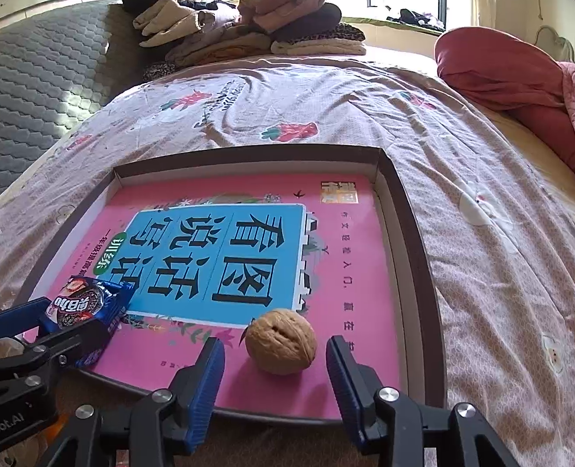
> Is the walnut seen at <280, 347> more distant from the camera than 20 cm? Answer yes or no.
no
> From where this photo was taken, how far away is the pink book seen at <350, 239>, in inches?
Somewhere near 7.5 in.
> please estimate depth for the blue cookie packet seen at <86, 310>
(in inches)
Approximately 5.2 in.
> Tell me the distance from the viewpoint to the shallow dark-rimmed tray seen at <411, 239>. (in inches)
Estimated at 6.3 in.
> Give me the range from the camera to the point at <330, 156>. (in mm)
Maybe 251 mm.
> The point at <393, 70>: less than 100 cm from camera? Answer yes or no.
yes
